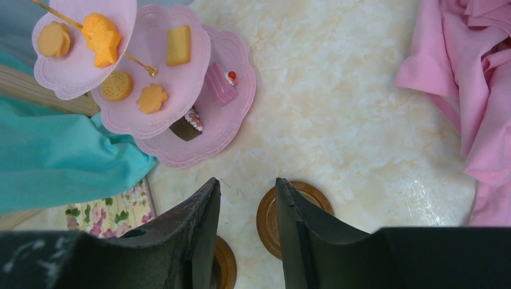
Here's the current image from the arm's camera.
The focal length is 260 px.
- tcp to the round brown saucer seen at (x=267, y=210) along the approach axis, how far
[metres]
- 0.09 metres
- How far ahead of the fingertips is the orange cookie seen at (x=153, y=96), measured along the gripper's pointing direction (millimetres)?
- 199 millimetres
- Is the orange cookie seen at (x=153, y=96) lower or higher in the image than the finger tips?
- higher
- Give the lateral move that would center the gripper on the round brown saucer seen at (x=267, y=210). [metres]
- right 0.02 metres
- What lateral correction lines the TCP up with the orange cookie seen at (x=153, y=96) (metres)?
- left 0.13 metres
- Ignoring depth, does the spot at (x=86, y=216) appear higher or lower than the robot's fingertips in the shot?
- lower
